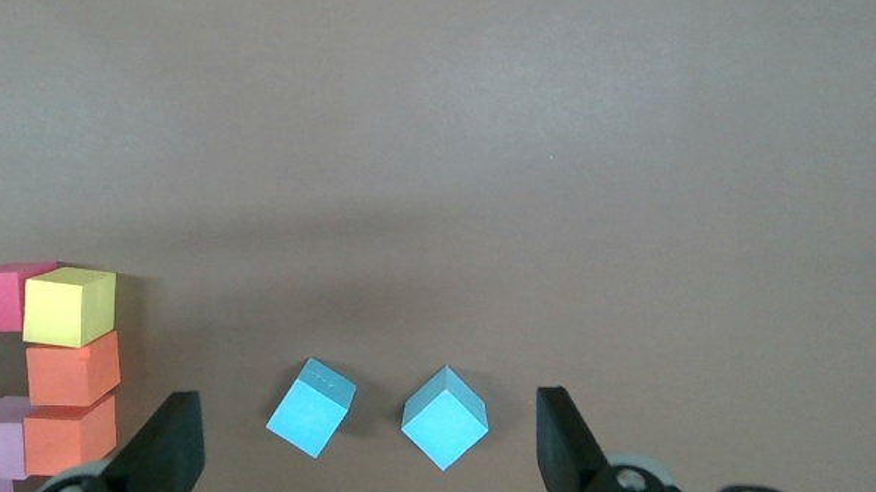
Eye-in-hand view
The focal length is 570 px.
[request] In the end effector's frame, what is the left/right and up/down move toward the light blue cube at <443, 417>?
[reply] Right by 4.7 centimeters and down by 20.3 centimeters.
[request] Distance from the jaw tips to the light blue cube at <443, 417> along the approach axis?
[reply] Roughly 35.9 centimeters.
